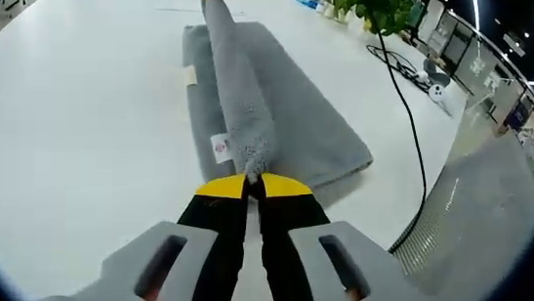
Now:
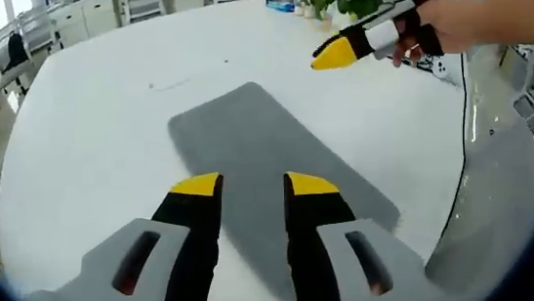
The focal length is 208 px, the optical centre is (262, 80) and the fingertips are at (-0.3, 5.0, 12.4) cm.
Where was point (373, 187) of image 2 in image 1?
[350, 127]
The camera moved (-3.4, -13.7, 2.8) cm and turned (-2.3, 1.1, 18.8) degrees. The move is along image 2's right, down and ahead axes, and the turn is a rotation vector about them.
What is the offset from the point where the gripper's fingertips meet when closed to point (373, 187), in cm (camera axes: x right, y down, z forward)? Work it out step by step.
Match in image 1: (350, 127)
Lens distortion: too large to triangulate
Depth by eye ≈ 24.3 cm
Right of the camera ≈ 16.3 cm
Down from the camera ≈ 15.6 cm
From the fingertips = (right, down, depth) − fingertips = (16.3, 15.6, 24.3) − (-0.3, 5.0, 12.4) = (16.6, 10.6, 11.9) cm
Between the fingers? no
